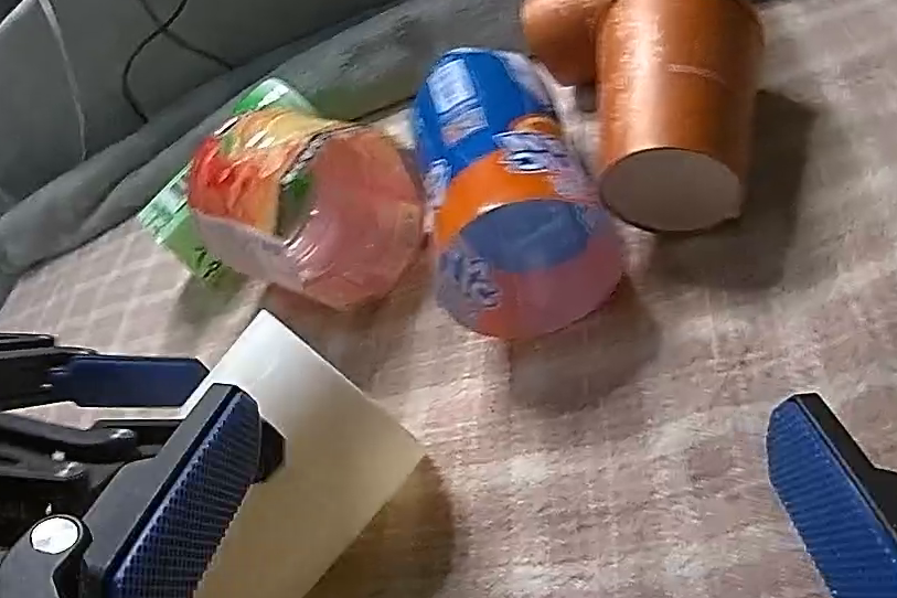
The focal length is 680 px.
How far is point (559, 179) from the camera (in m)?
0.224
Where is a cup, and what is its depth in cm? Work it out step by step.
Pixel: (679, 39)
Opposite edges: (598, 101), (753, 101)
Size in the image = 753 - 598 = 155 px
True size ≈ 5.7 cm
Depth = focal length × true size / size in the image = 680 × 5.7 / 155 = 25.0 cm
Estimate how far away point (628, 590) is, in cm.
16.7
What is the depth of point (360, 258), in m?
0.286
